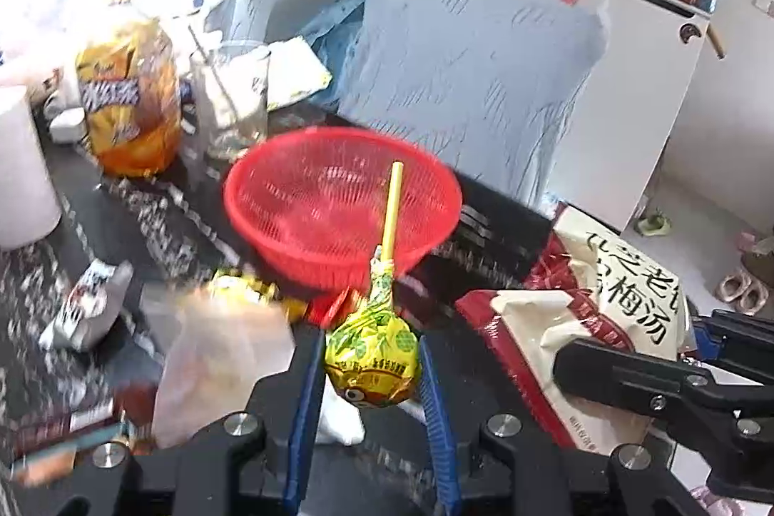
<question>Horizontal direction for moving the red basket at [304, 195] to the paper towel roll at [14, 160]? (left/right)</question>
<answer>Left.</answer>
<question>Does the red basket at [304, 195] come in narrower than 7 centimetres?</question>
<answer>No.</answer>
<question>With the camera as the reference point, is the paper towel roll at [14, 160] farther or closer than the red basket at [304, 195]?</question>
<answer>Closer.</answer>
